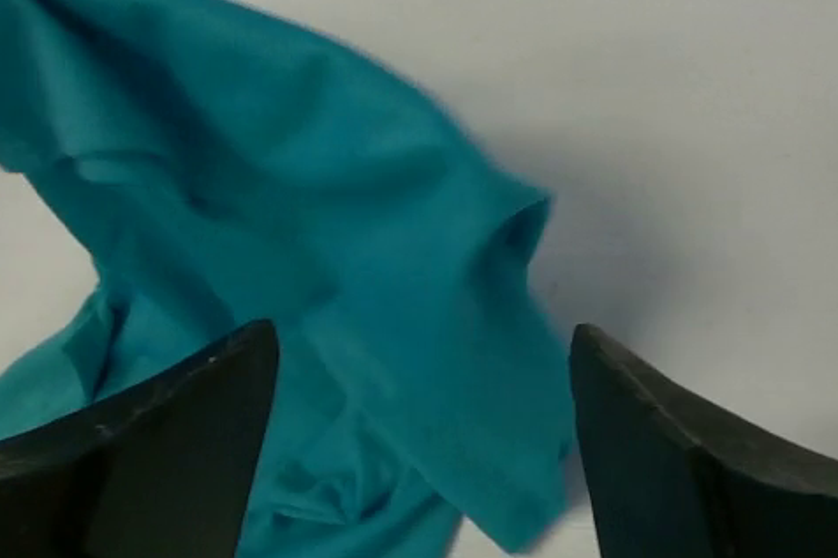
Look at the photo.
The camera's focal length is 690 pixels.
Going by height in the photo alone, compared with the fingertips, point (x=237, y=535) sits lower.
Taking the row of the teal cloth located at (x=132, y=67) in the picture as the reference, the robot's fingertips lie below it.
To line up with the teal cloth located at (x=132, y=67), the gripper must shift left.
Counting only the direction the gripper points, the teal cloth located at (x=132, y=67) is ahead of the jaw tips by 12.1 cm.
